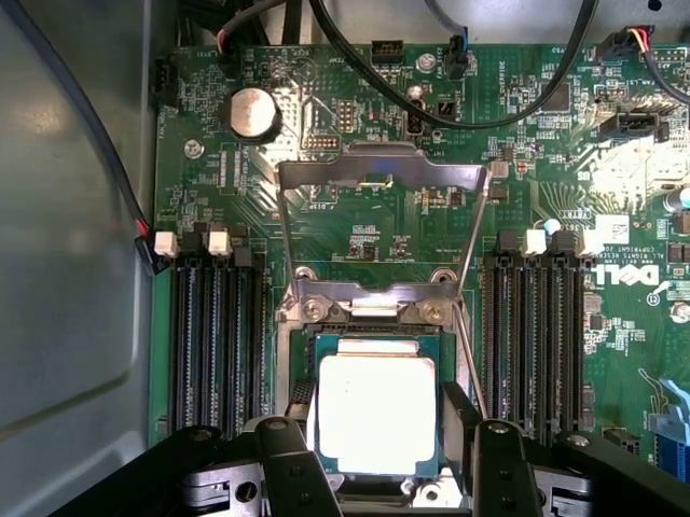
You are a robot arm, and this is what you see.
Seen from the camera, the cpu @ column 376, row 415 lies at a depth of 14 centimetres.
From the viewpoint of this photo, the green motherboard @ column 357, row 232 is 17 centimetres away.
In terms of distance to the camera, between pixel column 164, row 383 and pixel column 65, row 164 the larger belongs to pixel column 164, row 383.
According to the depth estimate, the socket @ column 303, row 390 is 14 centimetres from the camera.
